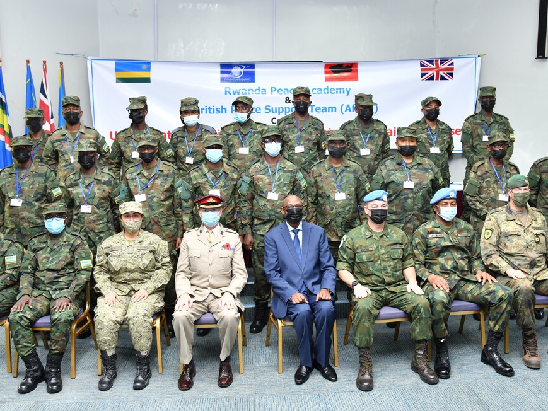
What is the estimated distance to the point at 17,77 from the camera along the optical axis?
23.7ft

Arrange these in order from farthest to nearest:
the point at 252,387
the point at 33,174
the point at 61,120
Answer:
the point at 61,120
the point at 33,174
the point at 252,387

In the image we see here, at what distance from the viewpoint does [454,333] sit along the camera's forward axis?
486 centimetres

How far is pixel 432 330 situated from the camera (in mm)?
4166

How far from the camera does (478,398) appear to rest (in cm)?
369

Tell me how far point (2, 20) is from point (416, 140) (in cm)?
554

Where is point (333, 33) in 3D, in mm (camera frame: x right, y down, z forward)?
(917, -2662, 8159)

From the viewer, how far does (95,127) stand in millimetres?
7359

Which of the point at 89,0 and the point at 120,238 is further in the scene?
the point at 89,0

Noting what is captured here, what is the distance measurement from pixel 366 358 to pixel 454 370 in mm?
754

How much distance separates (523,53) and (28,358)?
735 cm

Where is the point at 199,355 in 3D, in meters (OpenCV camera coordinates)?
(-0.63, 1.27, 4.52)

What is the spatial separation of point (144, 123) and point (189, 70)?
187 cm

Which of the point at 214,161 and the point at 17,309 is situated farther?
the point at 214,161

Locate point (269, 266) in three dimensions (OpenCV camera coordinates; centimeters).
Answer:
(-4, 51, 442)

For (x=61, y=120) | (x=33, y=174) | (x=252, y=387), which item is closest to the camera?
(x=252, y=387)

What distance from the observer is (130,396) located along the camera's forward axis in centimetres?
386

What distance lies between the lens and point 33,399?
3.87 meters

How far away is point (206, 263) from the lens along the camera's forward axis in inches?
174

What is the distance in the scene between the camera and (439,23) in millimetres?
8151

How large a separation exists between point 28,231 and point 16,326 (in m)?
1.47

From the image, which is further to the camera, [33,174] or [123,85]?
[123,85]

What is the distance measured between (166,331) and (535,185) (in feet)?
13.2
